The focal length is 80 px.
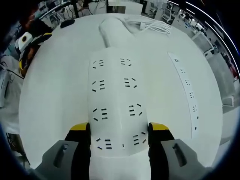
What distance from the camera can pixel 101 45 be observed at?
0.641ft

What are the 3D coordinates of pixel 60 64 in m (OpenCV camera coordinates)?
(-0.164, -0.069, 0.165)

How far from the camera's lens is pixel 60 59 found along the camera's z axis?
17.2 centimetres

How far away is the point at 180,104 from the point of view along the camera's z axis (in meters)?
0.151

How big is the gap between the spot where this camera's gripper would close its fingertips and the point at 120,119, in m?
0.038

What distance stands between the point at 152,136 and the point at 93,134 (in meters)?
0.075

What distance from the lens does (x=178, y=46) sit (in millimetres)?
256

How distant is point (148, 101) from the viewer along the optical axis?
14.7 cm

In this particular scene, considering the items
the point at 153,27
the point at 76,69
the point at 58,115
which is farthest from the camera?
the point at 153,27

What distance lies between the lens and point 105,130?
9.1 cm

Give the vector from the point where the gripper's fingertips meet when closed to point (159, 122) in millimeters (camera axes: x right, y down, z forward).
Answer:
(69, 10, 6)

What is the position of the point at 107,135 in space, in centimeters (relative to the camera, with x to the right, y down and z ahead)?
(-1.5, 5.8, 8.8)

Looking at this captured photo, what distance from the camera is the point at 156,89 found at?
158 mm

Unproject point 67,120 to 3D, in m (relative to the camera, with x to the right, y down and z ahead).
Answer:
(-0.101, 0.060, 0.121)

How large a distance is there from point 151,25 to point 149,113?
1.149 feet

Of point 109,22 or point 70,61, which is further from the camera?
point 109,22

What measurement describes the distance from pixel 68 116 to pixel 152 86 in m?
0.183

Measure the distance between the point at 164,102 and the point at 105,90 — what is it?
0.126 m

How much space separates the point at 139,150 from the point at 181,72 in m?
0.240

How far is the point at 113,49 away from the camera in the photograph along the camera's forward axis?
144 mm

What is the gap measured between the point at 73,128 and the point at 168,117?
0.171 m

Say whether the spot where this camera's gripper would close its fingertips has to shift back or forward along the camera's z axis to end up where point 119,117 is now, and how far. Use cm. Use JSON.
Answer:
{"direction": "back", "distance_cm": 3.1}

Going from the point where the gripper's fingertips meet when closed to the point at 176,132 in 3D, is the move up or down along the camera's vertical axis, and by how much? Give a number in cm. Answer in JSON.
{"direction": "down", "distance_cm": 4.1}

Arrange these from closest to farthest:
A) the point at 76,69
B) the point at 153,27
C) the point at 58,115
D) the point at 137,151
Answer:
the point at 137,151
the point at 58,115
the point at 76,69
the point at 153,27

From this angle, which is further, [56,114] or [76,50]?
[76,50]

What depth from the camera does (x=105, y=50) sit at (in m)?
0.141

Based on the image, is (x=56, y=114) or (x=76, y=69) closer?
(x=56, y=114)
